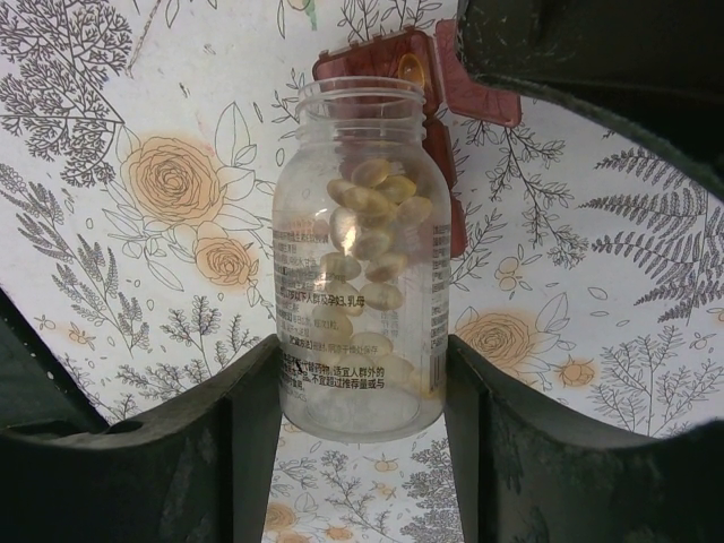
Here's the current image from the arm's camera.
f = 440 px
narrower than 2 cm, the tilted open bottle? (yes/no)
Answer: No
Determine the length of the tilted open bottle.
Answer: Approximately 9.3 cm
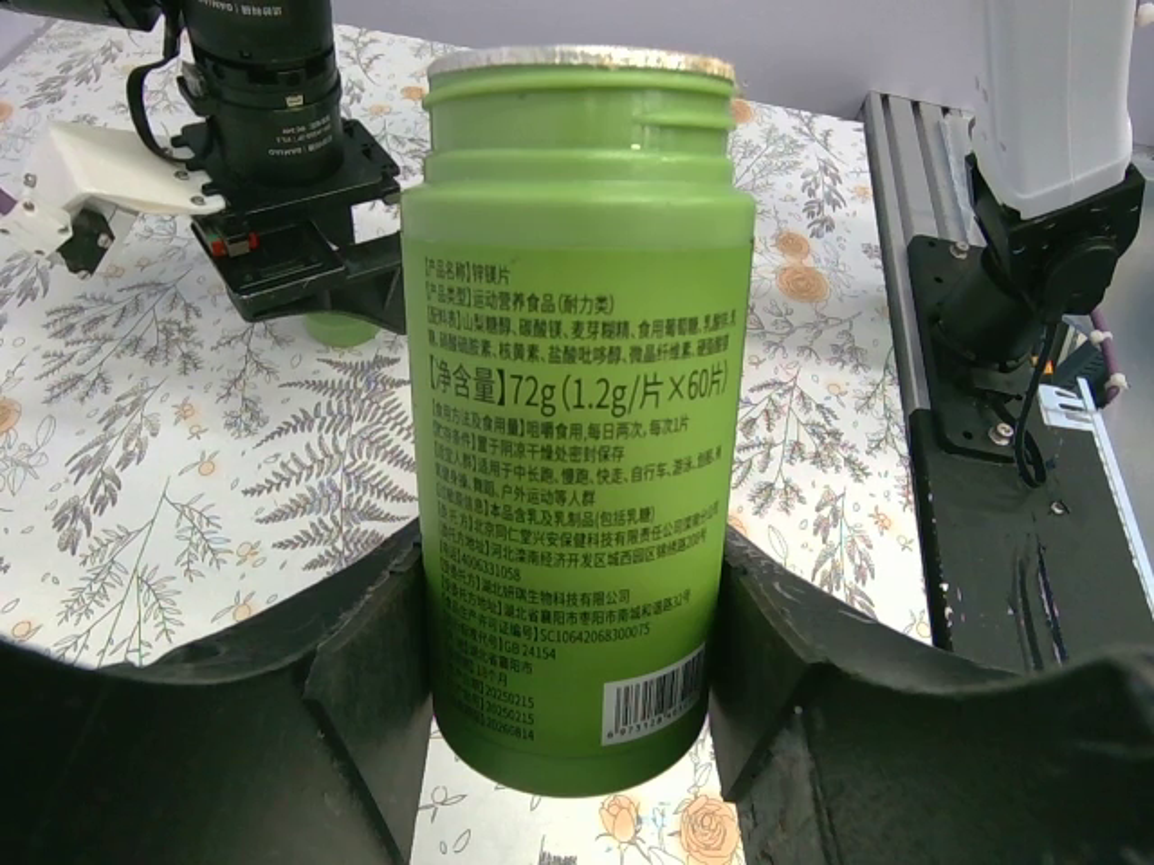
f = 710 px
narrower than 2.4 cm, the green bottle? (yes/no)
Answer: No
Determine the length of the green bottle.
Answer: Approximately 10.1 cm
